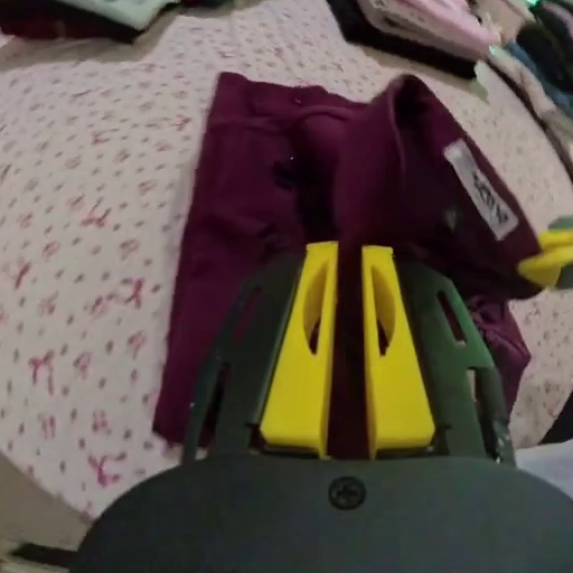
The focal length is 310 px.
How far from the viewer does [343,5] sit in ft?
1.75

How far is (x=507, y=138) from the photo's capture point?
0.54 metres

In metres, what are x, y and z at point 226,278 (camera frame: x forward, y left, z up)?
(0.275, 0.052, 0.007)

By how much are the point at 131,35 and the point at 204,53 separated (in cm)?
12.0

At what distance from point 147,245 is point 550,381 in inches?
20.33

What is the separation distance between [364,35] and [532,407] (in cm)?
72.9

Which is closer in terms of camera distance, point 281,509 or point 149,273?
point 281,509

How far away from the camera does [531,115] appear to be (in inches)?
25.57

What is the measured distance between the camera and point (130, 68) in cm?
35.9

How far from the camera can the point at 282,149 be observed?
0.34 metres

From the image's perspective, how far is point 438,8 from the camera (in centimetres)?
43.2

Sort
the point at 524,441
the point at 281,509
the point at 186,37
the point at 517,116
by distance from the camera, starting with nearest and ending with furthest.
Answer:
1. the point at 281,509
2. the point at 524,441
3. the point at 186,37
4. the point at 517,116

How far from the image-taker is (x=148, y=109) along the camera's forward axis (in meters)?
0.34

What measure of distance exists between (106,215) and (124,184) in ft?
0.13

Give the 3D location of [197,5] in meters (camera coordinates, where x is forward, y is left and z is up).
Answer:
(0.446, 0.203, 0.523)

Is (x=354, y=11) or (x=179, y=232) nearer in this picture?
(x=179, y=232)

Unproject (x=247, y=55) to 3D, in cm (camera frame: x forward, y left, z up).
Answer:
(42.0, 7.8, 36.2)

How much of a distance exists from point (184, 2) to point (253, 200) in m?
0.48

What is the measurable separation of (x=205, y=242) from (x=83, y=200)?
142 mm

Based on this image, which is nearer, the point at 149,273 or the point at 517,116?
the point at 149,273

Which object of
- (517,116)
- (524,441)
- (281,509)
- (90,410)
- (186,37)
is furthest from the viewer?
(517,116)

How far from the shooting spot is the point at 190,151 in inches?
13.00

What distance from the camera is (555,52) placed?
0.51m
